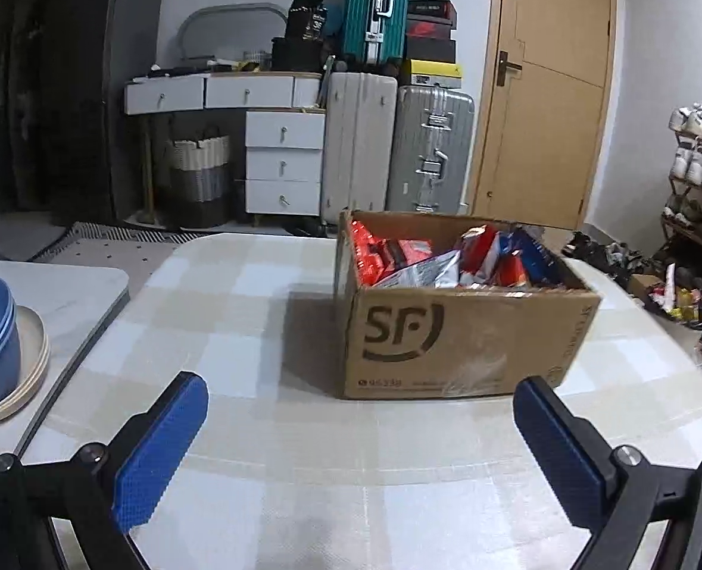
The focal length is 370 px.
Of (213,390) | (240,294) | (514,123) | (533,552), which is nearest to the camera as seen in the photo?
(533,552)

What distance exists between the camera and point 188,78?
1.621 metres

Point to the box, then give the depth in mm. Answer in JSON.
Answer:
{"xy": [465, 337], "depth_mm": 300}

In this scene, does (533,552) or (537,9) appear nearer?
(533,552)

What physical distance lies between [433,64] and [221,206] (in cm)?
155.3

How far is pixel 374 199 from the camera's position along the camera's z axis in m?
2.126

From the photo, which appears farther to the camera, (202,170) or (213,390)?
(202,170)

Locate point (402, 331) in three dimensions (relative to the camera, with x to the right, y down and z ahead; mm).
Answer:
(41, 38, 293)

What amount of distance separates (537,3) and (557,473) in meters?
3.247

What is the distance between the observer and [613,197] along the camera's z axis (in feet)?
8.872

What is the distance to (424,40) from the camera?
1.799 meters

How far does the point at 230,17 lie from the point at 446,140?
5.004 feet

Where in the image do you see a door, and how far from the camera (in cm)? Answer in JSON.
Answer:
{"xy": [549, 75], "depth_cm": 226.4}

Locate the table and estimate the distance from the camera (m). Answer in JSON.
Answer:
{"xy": [263, 492], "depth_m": 0.236}

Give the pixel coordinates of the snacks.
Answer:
[448, 257]

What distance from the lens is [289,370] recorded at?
362 millimetres

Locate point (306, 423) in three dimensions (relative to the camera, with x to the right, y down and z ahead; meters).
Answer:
(-0.040, 0.121, 0.303)

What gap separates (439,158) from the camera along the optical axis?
6.647 feet

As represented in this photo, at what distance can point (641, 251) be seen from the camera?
91.20 inches

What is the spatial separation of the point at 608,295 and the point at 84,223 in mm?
2475

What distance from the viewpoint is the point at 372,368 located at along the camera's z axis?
309 mm
